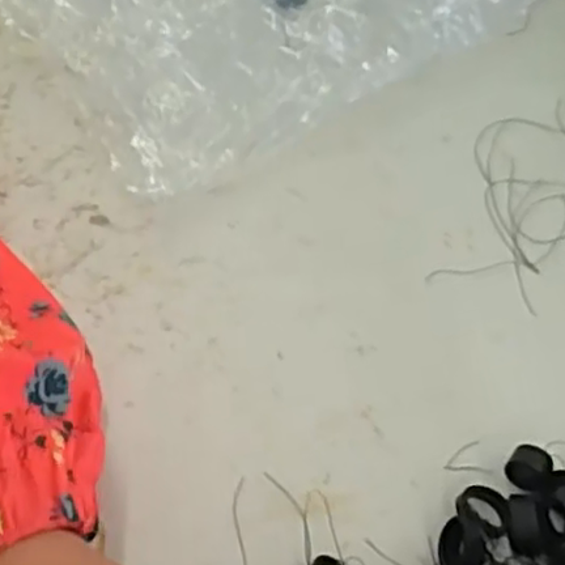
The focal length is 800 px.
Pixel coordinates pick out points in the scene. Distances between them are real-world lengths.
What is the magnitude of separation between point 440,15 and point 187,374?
0.837 ft

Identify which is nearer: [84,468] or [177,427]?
[84,468]

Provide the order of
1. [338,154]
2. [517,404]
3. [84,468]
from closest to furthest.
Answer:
[84,468] → [517,404] → [338,154]

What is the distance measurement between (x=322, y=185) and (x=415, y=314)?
0.260 ft

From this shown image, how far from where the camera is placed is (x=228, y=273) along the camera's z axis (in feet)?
1.253

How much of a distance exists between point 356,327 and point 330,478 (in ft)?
0.240

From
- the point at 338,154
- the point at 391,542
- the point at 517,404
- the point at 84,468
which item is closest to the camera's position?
the point at 84,468

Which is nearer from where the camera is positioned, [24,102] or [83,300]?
[83,300]

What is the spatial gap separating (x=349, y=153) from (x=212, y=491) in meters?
0.184

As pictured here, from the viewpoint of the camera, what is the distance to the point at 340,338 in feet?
1.216

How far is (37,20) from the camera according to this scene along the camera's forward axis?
0.429m

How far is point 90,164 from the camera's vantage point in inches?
15.83

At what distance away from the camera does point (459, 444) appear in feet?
1.144

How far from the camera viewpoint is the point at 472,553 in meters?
0.312

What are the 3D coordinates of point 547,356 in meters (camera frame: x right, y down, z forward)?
(0.117, 0.032, 0.374)

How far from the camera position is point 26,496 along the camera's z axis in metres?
0.244

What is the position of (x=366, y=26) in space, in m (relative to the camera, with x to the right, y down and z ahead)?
(0.047, -0.142, 0.441)

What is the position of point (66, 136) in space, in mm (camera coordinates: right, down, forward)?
(-113, -76, 407)

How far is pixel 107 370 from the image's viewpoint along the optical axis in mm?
346

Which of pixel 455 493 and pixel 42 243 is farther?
pixel 42 243

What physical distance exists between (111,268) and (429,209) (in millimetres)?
160

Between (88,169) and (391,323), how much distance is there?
0.169m

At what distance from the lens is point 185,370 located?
353 mm
